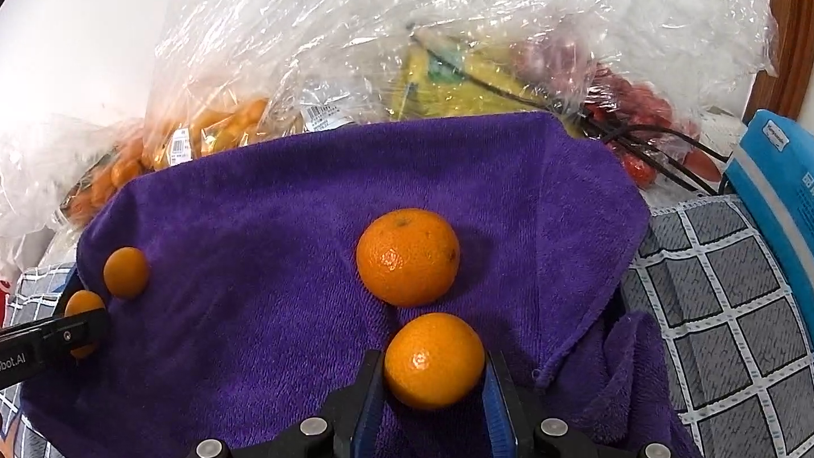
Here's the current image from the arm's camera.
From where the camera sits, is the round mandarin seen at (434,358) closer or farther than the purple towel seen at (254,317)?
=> closer
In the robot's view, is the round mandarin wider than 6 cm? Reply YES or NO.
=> NO
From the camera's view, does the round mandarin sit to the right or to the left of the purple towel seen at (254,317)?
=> right
